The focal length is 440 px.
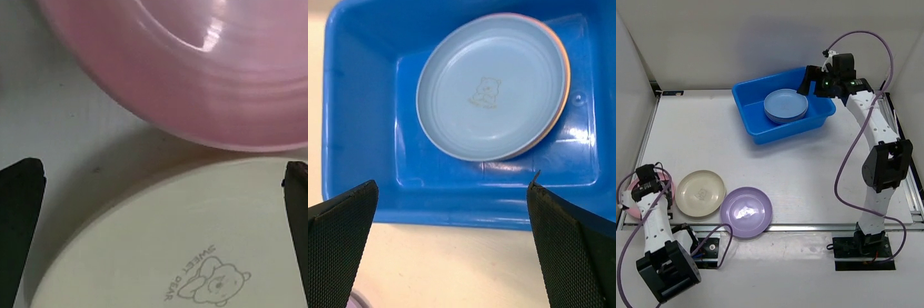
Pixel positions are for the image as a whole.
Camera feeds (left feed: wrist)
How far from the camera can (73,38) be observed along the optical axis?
5.72 inches

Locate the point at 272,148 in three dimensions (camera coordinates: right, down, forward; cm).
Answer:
(5.1, -0.2, 18.5)

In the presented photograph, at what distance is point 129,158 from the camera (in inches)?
8.02

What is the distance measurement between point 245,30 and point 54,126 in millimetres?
91

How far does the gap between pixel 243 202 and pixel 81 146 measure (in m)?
0.09

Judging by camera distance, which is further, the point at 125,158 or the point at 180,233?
the point at 180,233

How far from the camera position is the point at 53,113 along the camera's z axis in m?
0.18

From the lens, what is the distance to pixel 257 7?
0.579 feet

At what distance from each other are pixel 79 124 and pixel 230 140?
6.5 cm

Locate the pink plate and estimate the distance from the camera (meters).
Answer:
(275, 17), 0.180 meters

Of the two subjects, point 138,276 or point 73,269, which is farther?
point 138,276

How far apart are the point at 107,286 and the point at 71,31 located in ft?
0.48

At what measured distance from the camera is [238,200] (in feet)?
0.74

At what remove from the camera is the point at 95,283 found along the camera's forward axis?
0.771ft

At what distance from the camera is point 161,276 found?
24.4 cm

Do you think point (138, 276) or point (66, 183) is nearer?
point (66, 183)

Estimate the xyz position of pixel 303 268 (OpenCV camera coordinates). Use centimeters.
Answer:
(4.4, 3.3, 12.8)

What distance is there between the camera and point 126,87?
0.16 meters
